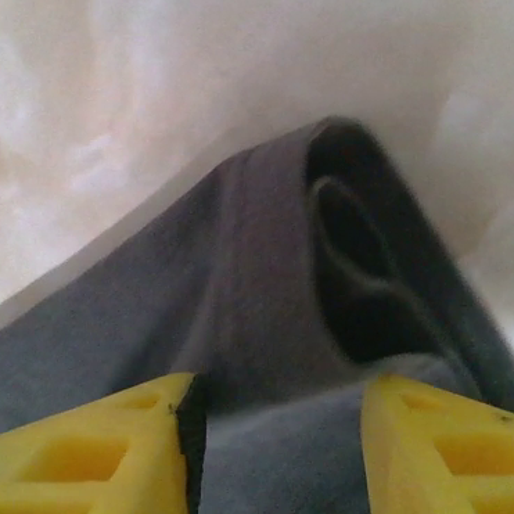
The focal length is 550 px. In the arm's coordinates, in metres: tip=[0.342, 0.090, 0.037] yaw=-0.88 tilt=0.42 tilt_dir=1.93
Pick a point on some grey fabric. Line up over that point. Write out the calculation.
Grey fabric: pixel (273, 284)
Spot straight below the gripper: (297, 375)
Error right in the picture: about -0.006 m
Error up in the picture: about 0.016 m
Picture right, in the arm's axes = (cos(yaw), sin(yaw)) = (cos(-0.88), sin(-0.88)) = (0.637, -0.771)
Picture up, in the arm's axes = (-sin(yaw), cos(yaw)) = (0.771, 0.637)
Move = error right * picture right + error up * picture up = -0.006 * (0.637, -0.771) + 0.016 * (0.771, 0.637) = (0.009, 0.015) m
New position = tip + move = (0.342, 0.090) + (0.009, 0.015) = (0.351, 0.105) m
Distance to move = sqrt(0.009^2 + 0.015^2) = 0.017 m
Already lined up (within 0.02 m)? 0.017 < 0.02, so yes
